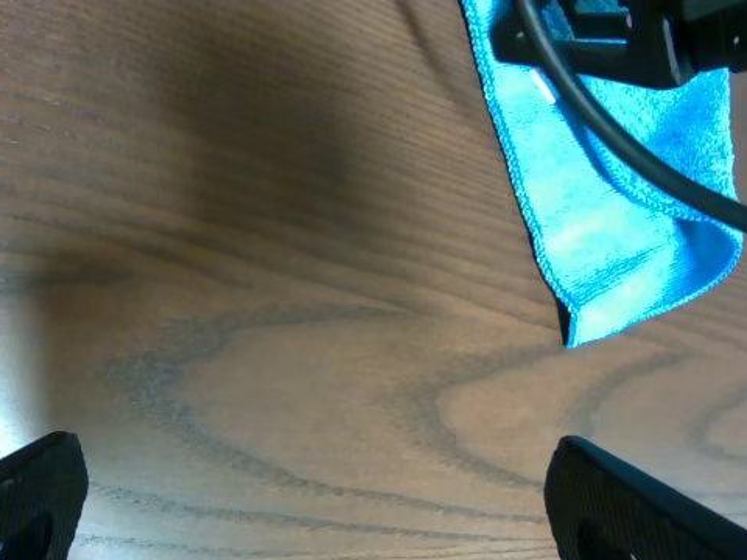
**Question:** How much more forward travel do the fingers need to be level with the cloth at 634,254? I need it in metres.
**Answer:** 0.170m

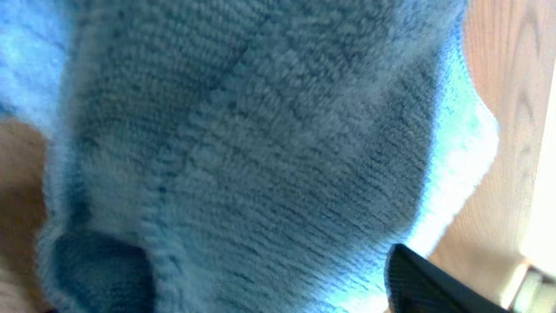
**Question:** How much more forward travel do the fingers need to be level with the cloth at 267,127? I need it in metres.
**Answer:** 0.008m

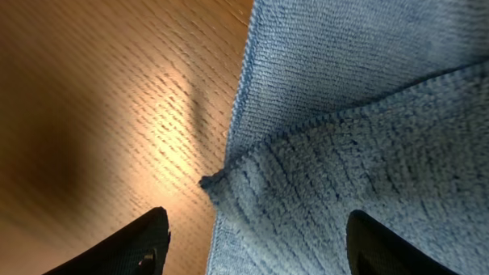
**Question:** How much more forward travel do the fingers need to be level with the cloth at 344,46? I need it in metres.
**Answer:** 0.031m

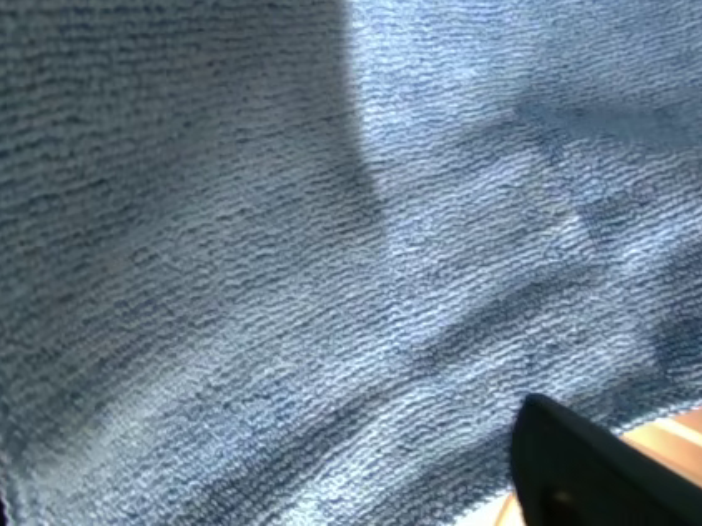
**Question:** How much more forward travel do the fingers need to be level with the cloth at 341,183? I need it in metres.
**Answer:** 0.034m

